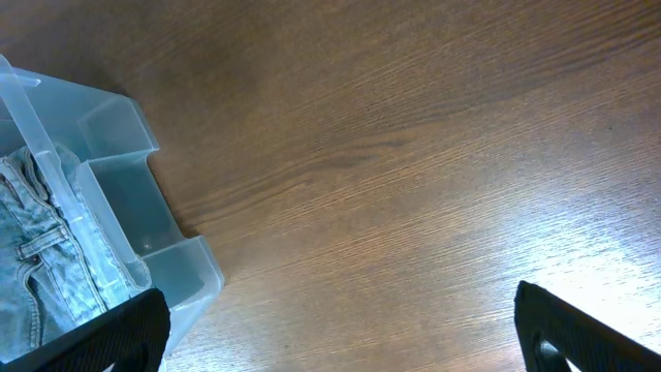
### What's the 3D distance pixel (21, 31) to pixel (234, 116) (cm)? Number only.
27.5

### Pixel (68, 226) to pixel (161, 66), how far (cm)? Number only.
18.0

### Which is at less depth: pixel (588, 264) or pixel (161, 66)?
pixel (588, 264)

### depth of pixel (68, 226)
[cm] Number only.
26.7

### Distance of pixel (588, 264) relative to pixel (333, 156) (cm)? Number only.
24.9

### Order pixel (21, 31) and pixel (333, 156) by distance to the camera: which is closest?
pixel (333, 156)

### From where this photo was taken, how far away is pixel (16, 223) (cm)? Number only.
28.3

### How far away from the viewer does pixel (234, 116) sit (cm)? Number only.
34.0

